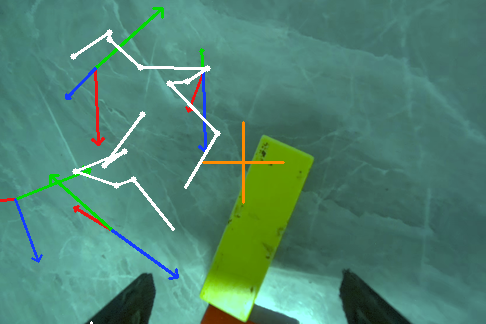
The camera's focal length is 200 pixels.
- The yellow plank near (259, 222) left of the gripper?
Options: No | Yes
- No
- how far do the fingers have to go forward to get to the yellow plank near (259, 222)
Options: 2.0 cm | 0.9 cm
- 2.0 cm
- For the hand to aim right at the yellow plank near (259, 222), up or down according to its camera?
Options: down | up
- up
